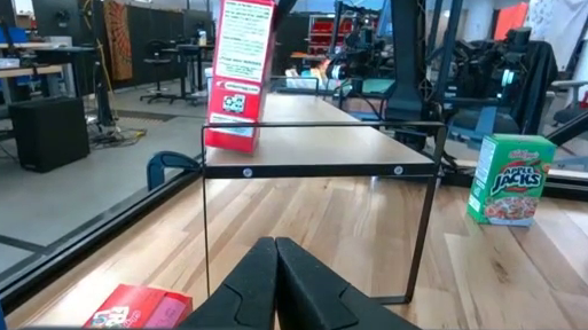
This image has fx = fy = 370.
Would the black frame bar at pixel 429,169 get closer to the centre if the camera's view shifted right?
yes
Which of the image's two halves, left or right, should you print if you want the black frame bar out of the print?
left
Mirror this picture across its vertical midline: is the red box at pixel 141,307 now left or right of centre?
right
Suppose the red box at pixel 141,307 gets nudged to the left in the picture; would it end up more centred?
no
